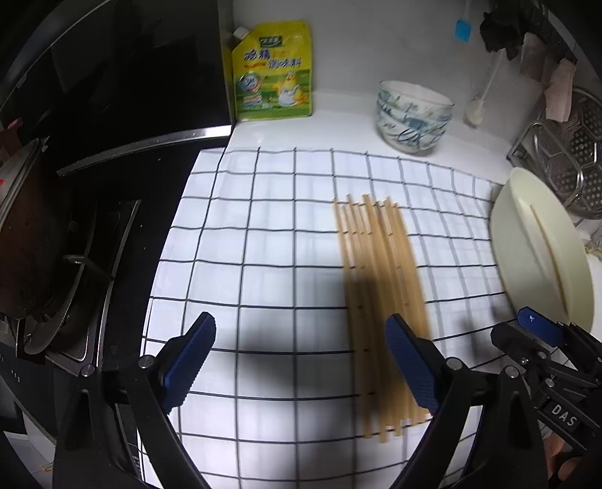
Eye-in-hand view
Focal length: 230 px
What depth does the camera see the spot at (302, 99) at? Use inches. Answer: About 12.6 in.
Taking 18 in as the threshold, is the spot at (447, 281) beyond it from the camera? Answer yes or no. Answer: No.
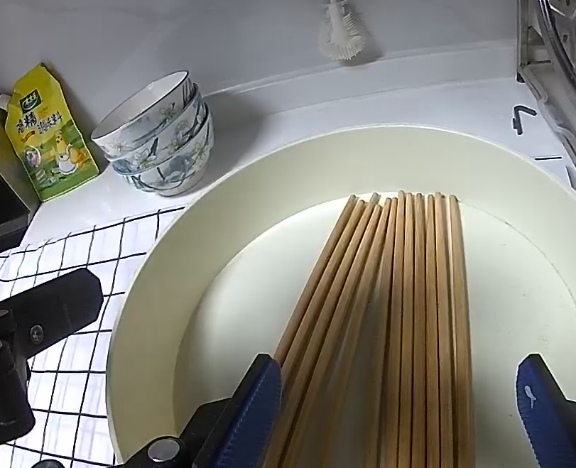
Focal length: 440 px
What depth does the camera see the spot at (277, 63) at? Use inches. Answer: About 18.3 in.
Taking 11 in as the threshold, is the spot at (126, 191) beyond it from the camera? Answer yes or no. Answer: Yes.
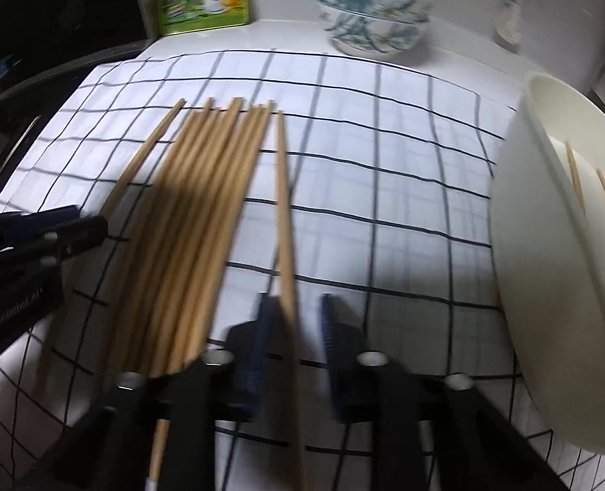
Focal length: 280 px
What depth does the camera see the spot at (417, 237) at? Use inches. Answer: About 5.8 in.
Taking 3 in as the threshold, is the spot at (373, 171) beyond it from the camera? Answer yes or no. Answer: Yes.
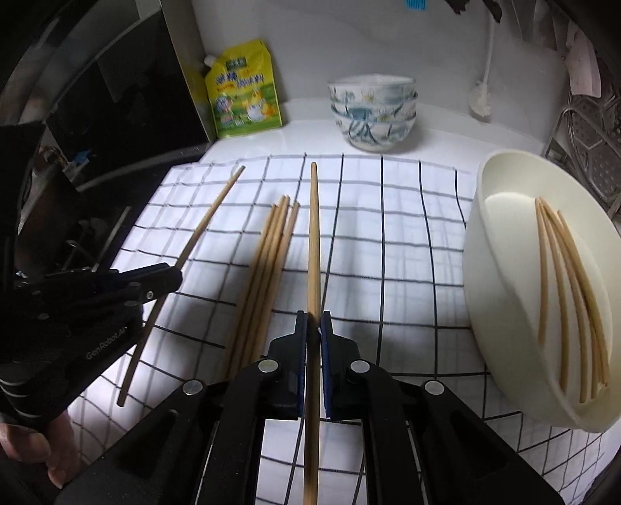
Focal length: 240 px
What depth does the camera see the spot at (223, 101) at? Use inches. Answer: About 12.8 in.
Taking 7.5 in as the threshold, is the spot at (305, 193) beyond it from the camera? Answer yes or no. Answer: Yes.
